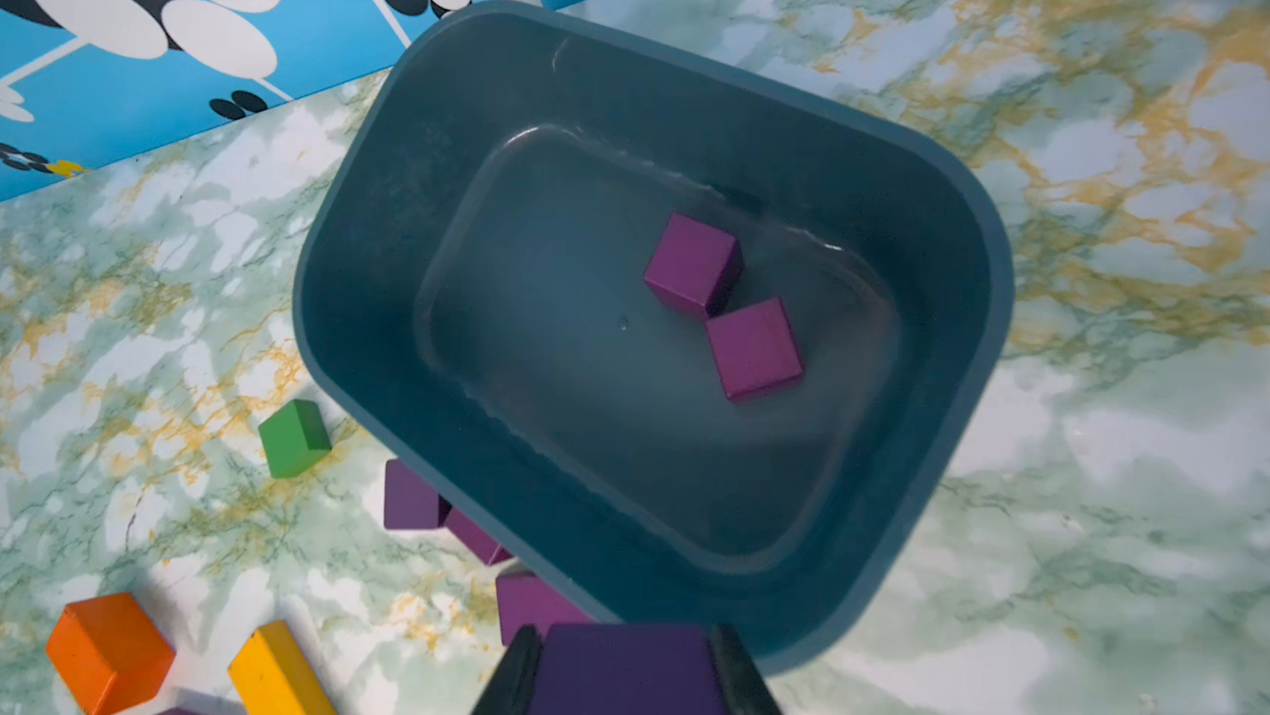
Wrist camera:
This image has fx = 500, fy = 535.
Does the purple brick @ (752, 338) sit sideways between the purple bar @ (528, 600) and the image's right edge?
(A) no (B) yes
B
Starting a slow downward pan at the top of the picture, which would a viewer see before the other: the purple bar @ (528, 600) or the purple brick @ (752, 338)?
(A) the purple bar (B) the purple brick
B
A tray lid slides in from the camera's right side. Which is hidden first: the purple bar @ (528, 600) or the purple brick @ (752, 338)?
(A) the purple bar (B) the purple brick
B
